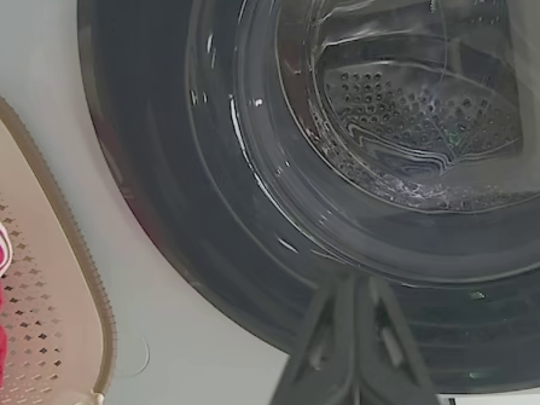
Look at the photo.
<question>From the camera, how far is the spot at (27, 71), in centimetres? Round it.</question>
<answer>43 centimetres.</answer>
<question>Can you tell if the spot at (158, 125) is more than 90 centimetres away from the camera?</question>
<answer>No.</answer>
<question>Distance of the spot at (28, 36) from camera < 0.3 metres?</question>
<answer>No.</answer>
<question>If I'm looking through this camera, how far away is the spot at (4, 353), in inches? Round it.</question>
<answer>19 inches.</answer>
